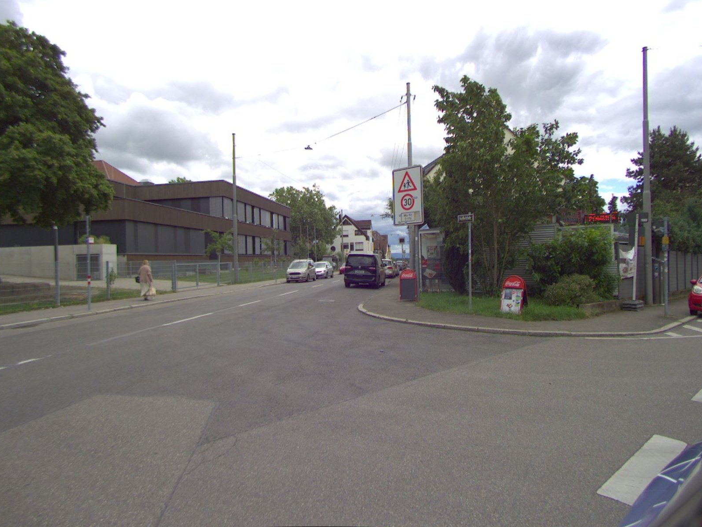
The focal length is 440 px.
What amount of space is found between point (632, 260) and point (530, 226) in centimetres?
470

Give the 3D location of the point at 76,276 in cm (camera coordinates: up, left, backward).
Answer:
(-81, 1849, -2816)

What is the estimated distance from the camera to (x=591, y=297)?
13.5 meters

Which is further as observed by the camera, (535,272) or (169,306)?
(535,272)

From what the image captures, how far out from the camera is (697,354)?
299 inches

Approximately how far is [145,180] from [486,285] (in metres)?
48.2

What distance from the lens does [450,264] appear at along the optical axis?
16.4m

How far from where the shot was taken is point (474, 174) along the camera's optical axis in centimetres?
1393

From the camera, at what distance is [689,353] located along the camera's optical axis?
303 inches

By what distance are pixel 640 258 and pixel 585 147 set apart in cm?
414

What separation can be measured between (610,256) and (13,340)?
53.7 feet

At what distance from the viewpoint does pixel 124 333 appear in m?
8.62

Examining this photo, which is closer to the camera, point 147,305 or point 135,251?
point 147,305

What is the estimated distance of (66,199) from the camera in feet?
56.1

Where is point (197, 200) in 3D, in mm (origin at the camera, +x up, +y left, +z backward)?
(6792, 17272, -47823)

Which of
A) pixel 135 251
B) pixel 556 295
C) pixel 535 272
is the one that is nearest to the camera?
pixel 556 295

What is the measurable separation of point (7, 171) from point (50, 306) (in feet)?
15.0

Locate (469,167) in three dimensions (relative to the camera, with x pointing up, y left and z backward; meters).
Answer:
(2.84, -3.63, -13.64)

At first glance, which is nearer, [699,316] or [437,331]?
[437,331]

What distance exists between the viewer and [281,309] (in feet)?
42.5

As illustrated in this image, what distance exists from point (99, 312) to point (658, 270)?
2005 centimetres

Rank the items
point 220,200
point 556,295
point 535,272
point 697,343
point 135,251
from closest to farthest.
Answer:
point 697,343 < point 556,295 < point 535,272 < point 135,251 < point 220,200

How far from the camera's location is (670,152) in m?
39.0
